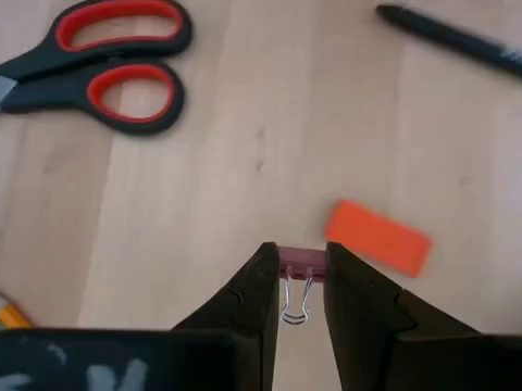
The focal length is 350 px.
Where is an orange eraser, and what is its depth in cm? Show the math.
Pixel: (371, 235)
Endpoints: (332, 217), (424, 258)
Span in the image = √((424 - 332)² + (258 - 217)²) = 101 px
True span ≈ 4.7 cm
Distance = focal length · true span / span in the image = 350 · 4.7 / 101 = 16.3 cm
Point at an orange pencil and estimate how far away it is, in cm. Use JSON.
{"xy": [9, 314], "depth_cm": 16.2}
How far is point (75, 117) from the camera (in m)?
0.179
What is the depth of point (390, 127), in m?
0.177
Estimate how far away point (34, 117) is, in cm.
17.9
